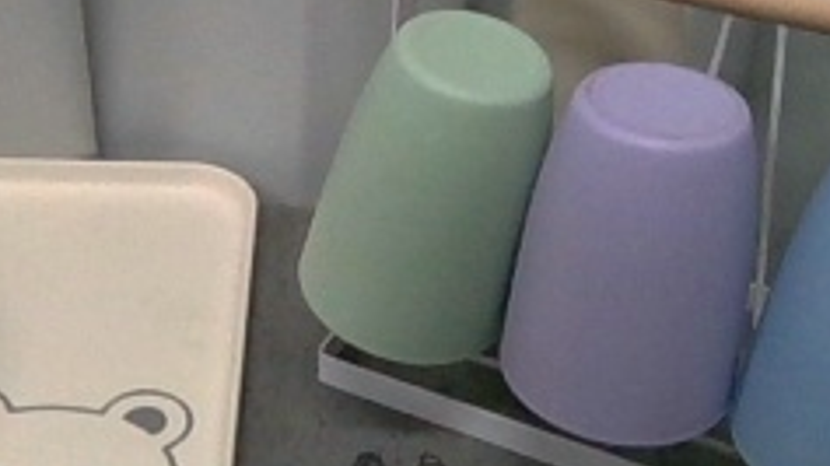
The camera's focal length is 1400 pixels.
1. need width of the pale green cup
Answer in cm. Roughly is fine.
Approximately 7cm.
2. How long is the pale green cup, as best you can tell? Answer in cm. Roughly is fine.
Around 12cm long.
